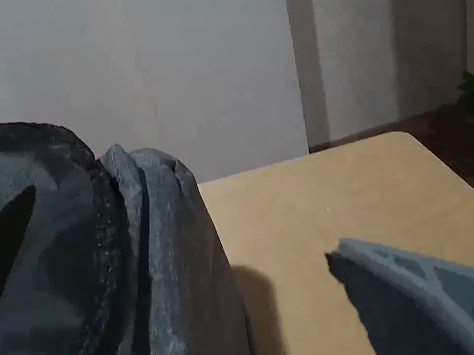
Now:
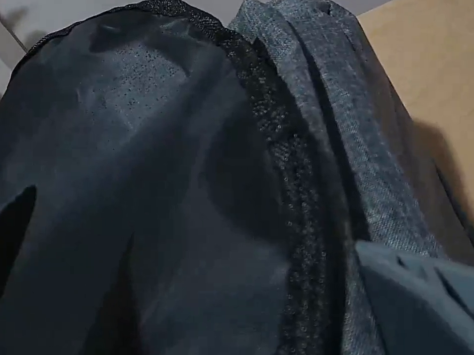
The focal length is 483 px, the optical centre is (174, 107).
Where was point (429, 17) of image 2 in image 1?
[278, 187]
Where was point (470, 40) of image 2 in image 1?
[303, 210]
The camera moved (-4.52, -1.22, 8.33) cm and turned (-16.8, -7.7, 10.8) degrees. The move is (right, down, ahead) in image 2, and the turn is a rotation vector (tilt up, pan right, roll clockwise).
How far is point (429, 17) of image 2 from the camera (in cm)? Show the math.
Same point in image 1: (278, 187)
Lens distortion: too large to triangulate
Estimated depth ~ 41.1 cm
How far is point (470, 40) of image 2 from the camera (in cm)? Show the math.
Same point in image 1: (303, 210)
Lens distortion: too large to triangulate
Estimated depth ~ 37.1 cm
